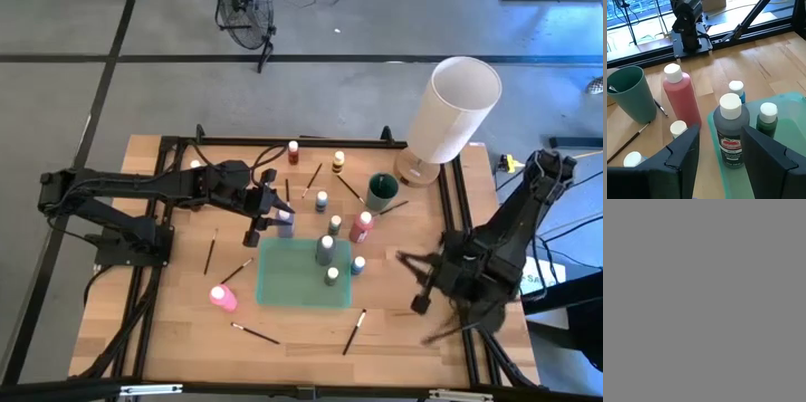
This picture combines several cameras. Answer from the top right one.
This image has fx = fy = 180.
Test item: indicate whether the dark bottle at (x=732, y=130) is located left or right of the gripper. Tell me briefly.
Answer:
right
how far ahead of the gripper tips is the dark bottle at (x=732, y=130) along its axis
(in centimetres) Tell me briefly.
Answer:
11.0 cm in the pointing direction.
